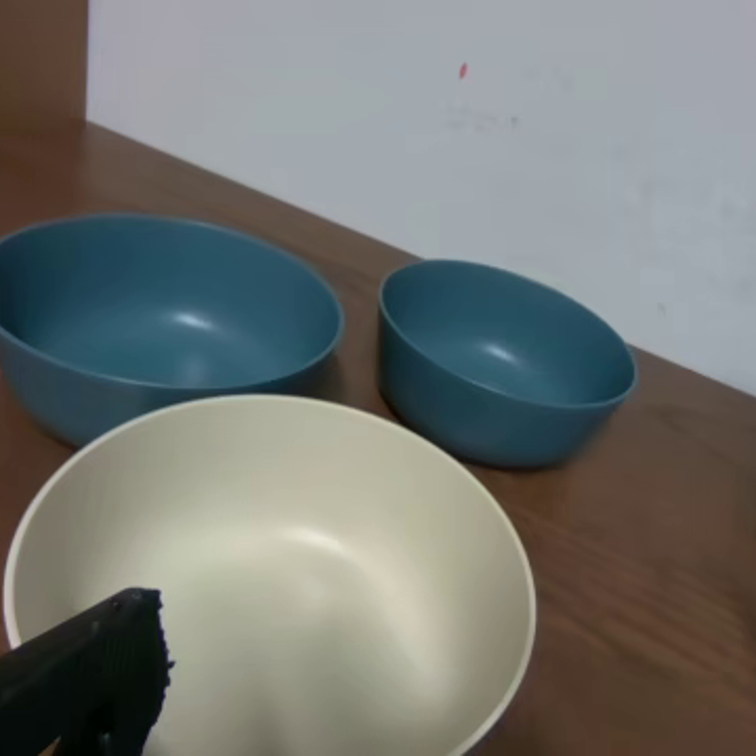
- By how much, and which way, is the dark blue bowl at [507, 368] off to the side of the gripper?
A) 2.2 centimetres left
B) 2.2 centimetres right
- B)
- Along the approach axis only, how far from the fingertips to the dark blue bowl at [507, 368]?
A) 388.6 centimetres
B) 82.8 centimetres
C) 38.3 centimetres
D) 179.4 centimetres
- C)
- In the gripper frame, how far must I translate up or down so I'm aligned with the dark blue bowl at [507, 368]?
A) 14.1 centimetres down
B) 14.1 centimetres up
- A)
